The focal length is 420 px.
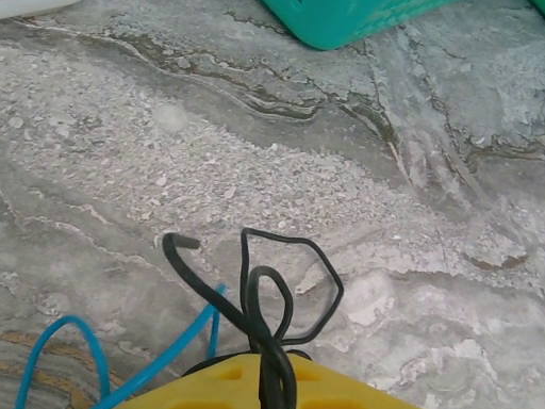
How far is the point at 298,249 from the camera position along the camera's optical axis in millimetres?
141

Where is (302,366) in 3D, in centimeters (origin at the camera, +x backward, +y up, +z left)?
(-8.2, -3.2, -0.6)

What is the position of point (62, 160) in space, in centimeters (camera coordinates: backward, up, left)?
(-12.3, 1.3, 6.3)

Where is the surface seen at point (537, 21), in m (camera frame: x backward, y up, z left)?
(-0.334, 0.142, -0.206)

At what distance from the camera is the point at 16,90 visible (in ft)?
0.42

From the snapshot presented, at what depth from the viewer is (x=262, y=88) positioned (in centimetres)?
17.2

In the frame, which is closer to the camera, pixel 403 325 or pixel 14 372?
pixel 14 372

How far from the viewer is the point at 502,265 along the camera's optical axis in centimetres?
17.8

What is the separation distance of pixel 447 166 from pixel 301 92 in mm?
77

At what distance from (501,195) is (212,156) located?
14.3 cm

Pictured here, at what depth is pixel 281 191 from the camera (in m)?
0.15

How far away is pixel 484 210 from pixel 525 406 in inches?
3.25

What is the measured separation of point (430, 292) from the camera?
0.15 meters

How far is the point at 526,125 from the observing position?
0.25m

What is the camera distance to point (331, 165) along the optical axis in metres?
0.17

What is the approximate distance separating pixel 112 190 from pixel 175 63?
62 mm

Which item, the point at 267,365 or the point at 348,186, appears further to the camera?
the point at 348,186

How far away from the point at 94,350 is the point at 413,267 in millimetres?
113

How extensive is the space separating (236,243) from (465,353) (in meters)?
0.09

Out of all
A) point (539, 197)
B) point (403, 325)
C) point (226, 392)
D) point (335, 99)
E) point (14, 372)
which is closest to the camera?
point (226, 392)

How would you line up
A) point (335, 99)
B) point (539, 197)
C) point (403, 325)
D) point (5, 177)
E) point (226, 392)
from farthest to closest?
point (539, 197), point (335, 99), point (403, 325), point (5, 177), point (226, 392)

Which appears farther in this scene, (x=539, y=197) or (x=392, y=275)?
(x=539, y=197)

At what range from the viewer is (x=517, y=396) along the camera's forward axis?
14.6 centimetres
